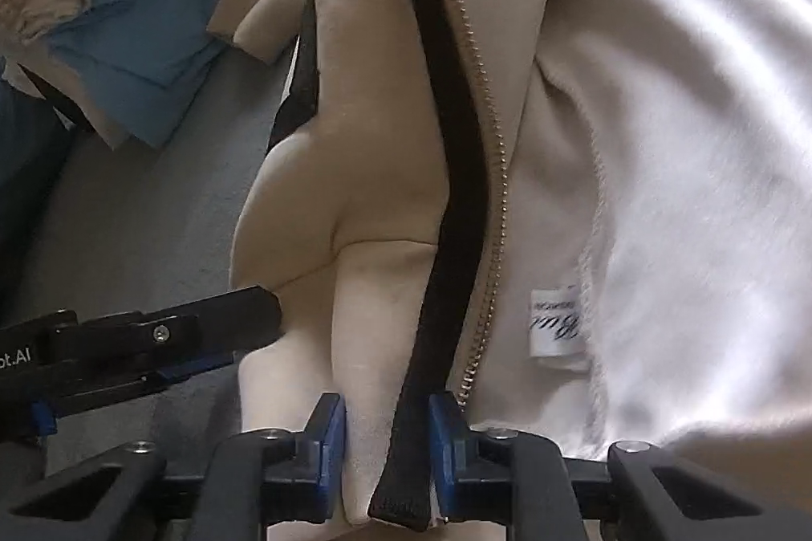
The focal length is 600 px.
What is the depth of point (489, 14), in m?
0.175
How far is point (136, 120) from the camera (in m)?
0.400
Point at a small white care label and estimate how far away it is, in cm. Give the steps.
Location: (554, 310)
Edge pixels: (550, 289), (558, 357)
Size in pixels = sqrt((558 - 550)^2 + (357 - 289)^2) = 68 px
Actual size ≈ 2.0 cm
Distance = focal length * actual size / size in pixels = 600 * 2.0 / 68 = 17.6 cm
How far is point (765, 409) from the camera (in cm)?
11.8
